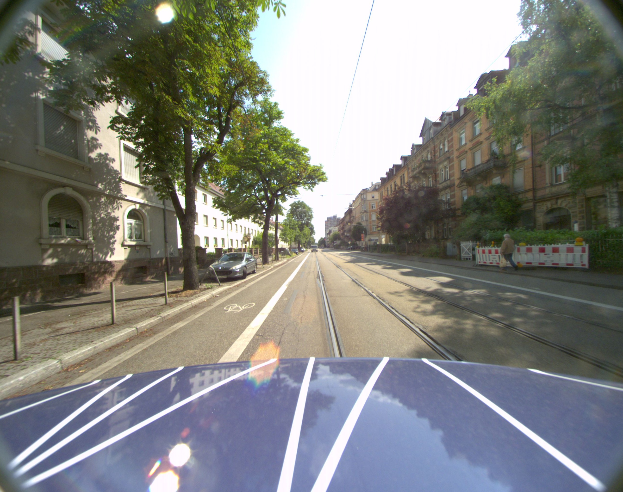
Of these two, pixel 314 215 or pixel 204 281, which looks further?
pixel 314 215

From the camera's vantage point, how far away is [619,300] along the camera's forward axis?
18.2ft

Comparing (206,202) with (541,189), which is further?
(206,202)

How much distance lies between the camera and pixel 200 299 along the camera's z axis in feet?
24.4

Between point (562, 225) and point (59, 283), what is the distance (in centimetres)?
2779

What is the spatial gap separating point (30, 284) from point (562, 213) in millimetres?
27976

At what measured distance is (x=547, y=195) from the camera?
16114 mm

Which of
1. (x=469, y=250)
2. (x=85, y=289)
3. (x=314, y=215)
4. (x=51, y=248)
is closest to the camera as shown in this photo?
(x=51, y=248)

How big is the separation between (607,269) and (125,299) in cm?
1810

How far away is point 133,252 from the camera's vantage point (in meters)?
10.6

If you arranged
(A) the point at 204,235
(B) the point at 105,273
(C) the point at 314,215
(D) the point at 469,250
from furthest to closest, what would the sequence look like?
(C) the point at 314,215 → (A) the point at 204,235 → (D) the point at 469,250 → (B) the point at 105,273

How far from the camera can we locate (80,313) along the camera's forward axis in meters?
5.99

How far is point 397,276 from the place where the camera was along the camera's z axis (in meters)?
10.9

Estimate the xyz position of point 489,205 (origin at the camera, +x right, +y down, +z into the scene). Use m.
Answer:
(15.64, -3.78, 19.40)

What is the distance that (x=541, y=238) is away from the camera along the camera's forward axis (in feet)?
36.0

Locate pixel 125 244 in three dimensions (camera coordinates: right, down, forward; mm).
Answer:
(-8650, -183, 10128)

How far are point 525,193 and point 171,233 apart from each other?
26.6 metres

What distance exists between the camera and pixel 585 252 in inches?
350

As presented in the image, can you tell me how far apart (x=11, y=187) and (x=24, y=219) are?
957 millimetres

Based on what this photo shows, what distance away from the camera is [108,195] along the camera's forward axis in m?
9.29

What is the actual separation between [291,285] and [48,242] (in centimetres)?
846

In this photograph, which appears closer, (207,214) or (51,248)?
(51,248)

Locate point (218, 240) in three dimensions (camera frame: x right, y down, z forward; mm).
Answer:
(-14408, -1257, 33464)
